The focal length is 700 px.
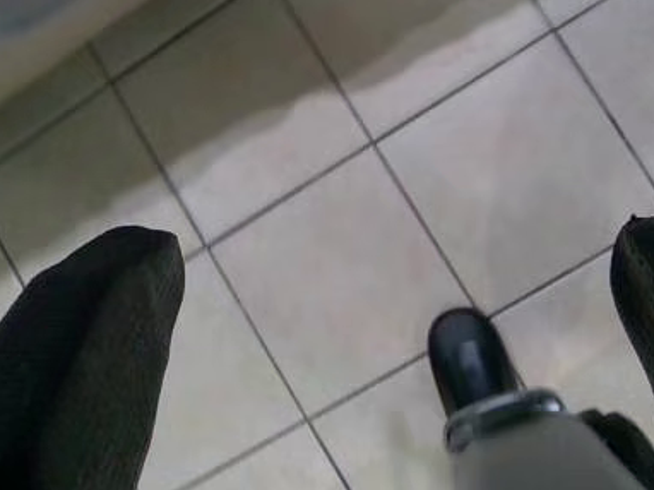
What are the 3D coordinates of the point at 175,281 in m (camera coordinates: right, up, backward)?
(-0.022, -0.005, -0.102)

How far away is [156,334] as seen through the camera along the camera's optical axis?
92 mm

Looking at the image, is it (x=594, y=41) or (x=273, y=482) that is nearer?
(x=594, y=41)

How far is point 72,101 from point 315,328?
1.081 feet

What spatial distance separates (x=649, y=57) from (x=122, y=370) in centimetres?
62.1

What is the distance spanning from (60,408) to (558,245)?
60.0cm

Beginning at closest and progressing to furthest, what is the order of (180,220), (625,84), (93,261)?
(93,261) < (625,84) < (180,220)

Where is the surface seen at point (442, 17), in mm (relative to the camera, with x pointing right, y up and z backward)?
(105, 208, -614)

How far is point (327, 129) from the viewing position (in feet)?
2.120

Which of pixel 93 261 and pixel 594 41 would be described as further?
pixel 594 41

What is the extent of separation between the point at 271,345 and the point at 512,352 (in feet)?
0.752

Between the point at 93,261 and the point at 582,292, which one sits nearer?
the point at 93,261

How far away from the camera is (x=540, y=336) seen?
0.628 metres

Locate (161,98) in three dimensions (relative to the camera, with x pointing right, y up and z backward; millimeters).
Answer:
(-161, 143, -669)

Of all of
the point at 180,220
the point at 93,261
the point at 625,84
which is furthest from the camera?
the point at 180,220

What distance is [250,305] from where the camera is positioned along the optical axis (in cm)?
68.1

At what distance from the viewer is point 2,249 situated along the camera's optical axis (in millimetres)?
727

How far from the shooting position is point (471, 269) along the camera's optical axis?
0.633 meters

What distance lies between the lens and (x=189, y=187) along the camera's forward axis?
0.677m

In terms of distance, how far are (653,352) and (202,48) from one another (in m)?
0.623

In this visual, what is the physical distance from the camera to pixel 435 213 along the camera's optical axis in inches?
24.99

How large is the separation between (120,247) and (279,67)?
58.4 centimetres

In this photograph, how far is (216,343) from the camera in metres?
0.693
